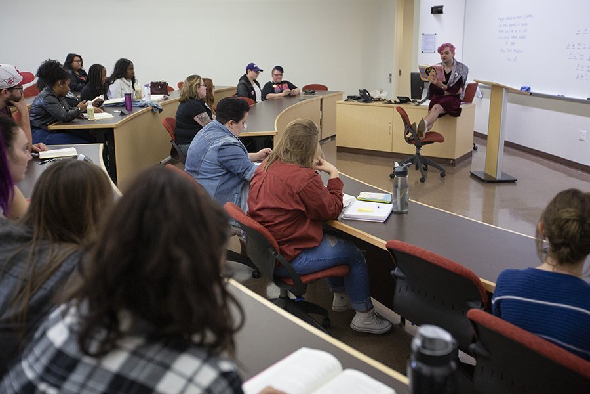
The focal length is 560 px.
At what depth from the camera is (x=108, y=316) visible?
0.93m

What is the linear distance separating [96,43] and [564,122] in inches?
333

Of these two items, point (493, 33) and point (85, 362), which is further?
point (493, 33)

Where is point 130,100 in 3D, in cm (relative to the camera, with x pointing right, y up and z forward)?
(-188, 110, 641)

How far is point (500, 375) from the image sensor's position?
1816 millimetres

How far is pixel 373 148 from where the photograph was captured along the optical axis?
788 centimetres

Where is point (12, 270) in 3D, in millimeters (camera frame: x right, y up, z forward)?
(-668, -175, 1322)

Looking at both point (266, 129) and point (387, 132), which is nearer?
point (266, 129)

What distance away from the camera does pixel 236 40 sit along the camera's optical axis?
37.4 feet

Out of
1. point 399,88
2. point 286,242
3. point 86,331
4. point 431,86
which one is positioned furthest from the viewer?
point 399,88

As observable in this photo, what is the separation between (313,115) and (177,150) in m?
3.35

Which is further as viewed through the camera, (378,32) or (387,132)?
(378,32)

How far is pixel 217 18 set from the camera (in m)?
11.2

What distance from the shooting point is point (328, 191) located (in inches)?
114

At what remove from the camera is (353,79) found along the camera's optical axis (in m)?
11.9

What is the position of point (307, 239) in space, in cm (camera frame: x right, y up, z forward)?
(6, -22, 293)

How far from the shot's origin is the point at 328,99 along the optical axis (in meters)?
9.23

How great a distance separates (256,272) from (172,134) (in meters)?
2.47

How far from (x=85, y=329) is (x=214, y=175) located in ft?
9.66

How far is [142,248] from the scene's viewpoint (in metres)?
0.93

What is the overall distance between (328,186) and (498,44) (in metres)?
6.51

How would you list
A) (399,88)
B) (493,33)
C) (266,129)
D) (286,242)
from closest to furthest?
(286,242), (266,129), (493,33), (399,88)

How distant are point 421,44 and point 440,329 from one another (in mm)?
9691
